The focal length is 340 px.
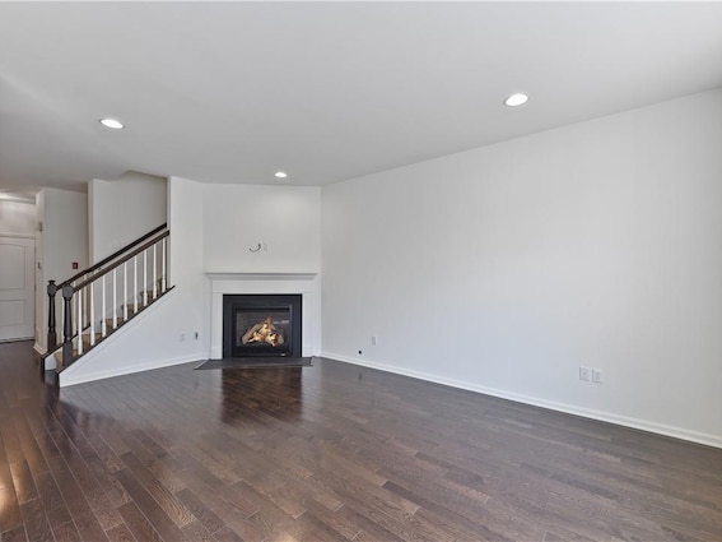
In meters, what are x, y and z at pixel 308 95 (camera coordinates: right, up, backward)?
(-0.38, 1.29, -2.50)

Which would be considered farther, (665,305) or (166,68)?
(665,305)

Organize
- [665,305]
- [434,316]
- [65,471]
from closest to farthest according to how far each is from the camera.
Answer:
[65,471] < [665,305] < [434,316]

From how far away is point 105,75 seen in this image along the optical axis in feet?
7.50

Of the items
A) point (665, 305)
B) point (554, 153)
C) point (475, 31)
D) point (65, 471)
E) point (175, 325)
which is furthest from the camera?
point (175, 325)

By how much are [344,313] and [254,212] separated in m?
2.06

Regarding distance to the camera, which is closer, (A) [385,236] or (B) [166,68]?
(B) [166,68]

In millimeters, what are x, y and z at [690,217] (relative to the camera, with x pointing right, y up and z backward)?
(2476, 402, -2529)

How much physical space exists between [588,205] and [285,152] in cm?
302

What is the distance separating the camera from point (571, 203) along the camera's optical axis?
306 centimetres

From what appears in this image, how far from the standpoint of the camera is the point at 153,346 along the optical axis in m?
4.56

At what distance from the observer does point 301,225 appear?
17.3 feet

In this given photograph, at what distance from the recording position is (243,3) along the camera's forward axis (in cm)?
165

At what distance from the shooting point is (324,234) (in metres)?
5.26

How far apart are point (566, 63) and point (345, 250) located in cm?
336

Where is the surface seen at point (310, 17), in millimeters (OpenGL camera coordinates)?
(-258, 1287, -1737)

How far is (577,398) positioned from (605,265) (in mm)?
1196

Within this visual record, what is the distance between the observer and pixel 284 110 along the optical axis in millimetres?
2747

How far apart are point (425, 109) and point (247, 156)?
84.0 inches

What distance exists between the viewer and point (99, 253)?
5139 mm

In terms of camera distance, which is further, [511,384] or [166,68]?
[511,384]

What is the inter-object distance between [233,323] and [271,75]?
12.2ft

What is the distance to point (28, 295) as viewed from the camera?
21.4 feet
